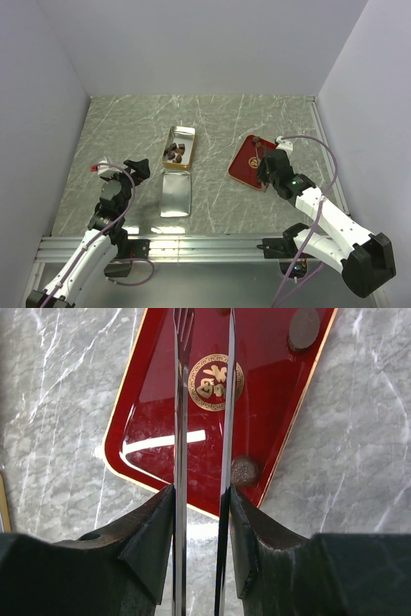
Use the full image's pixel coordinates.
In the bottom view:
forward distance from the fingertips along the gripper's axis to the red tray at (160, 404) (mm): 129
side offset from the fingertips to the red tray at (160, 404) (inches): left: 2
